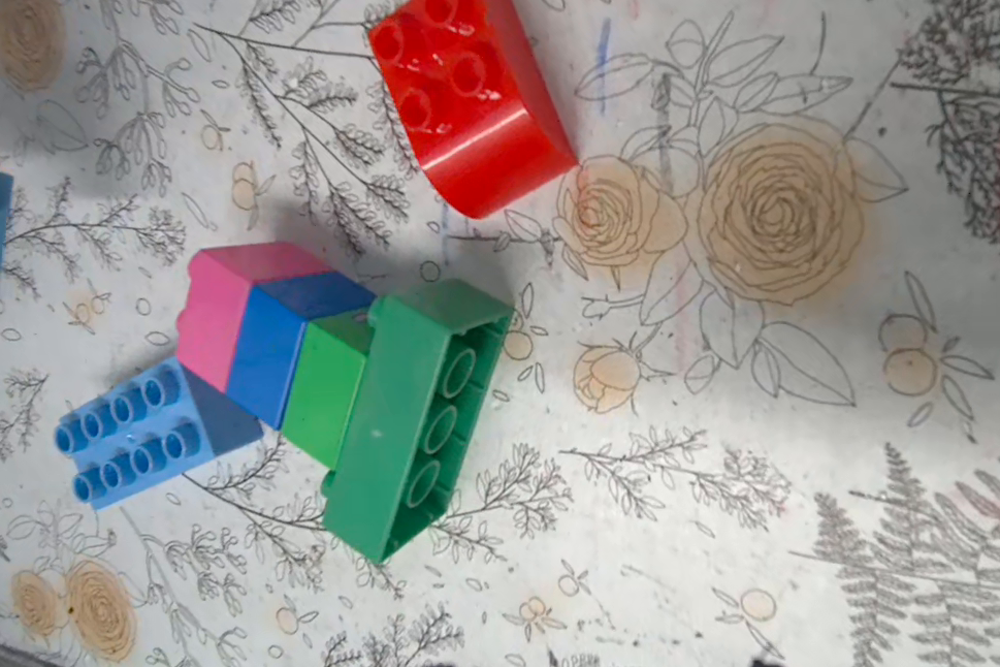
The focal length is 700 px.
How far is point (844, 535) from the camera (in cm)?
16.4
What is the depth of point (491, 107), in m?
0.160
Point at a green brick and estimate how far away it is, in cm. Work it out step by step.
Location: (336, 336)
Edge pixels: (306, 451), (344, 314)
Size in pixels = sqrt((344 - 306)^2 + (451 - 314)^2) = 142 px
Actual size: about 3.4 cm
Depth = focal length * actual size / size in pixels = 700 * 3.4 / 142 = 16.8 cm
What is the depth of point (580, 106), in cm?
17.3
